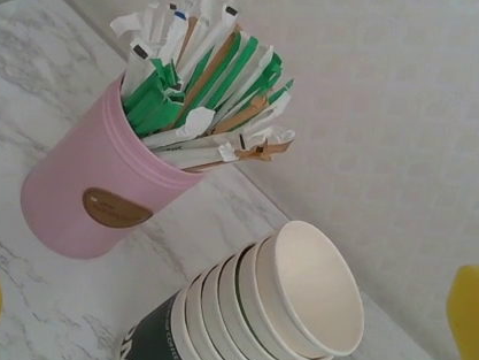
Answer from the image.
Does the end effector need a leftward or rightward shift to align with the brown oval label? Left
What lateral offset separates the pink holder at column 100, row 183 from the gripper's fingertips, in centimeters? Left by 9.4 cm
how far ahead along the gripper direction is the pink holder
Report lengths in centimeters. Approximately 20.9 cm
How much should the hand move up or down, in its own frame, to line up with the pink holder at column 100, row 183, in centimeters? Down by 11.9 cm
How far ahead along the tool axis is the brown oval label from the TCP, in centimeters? Approximately 20.8 cm
